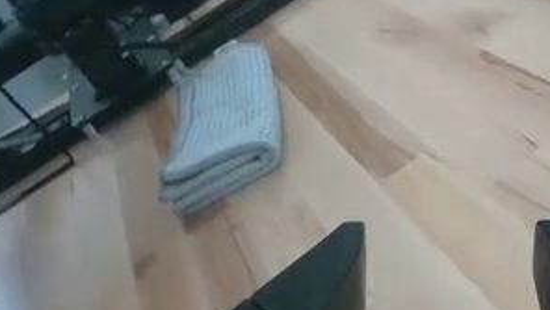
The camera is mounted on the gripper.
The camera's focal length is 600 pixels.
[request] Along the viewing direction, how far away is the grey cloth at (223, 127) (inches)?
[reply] Approximately 20.5 in
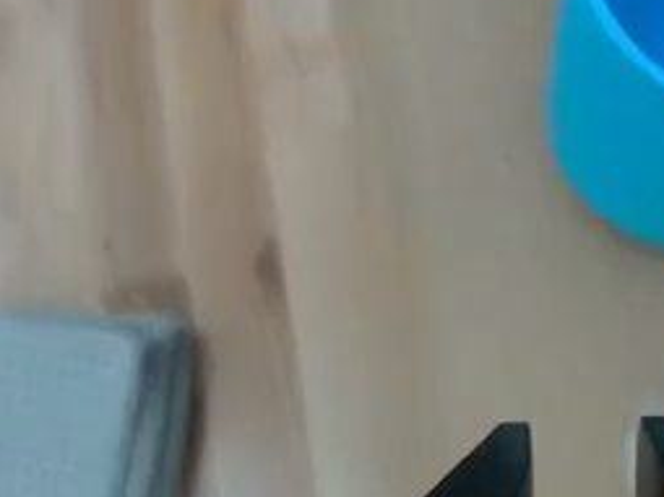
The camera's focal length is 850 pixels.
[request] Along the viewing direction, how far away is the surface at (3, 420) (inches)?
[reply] Approximately 14.8 in
